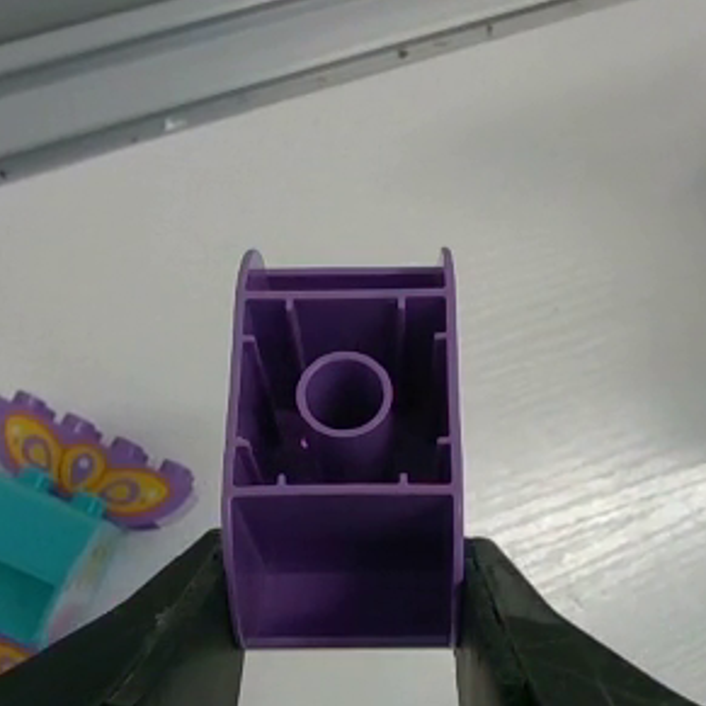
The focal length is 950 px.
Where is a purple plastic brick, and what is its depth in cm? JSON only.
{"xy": [343, 493], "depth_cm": 12.4}
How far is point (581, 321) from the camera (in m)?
0.335
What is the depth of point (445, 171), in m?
0.336
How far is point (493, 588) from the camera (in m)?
0.117
